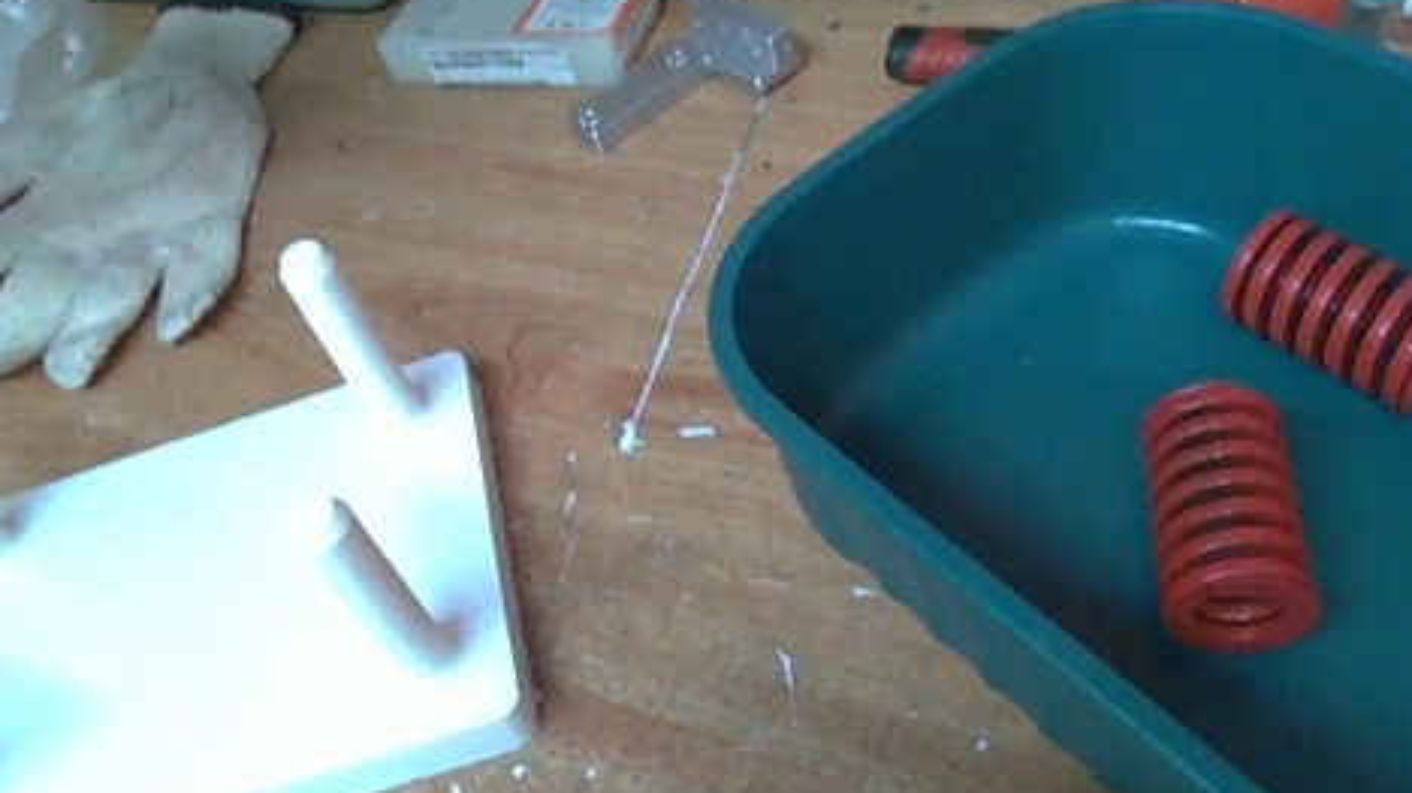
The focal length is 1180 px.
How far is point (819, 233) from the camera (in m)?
0.274
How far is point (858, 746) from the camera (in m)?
0.254
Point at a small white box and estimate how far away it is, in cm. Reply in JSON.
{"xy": [487, 31], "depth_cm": 42.8}
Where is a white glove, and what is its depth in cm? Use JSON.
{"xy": [125, 191], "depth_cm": 43.0}
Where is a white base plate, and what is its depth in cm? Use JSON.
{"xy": [158, 673], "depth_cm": 28.4}
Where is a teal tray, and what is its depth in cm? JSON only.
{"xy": [954, 318], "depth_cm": 31.3}
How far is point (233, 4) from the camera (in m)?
0.499
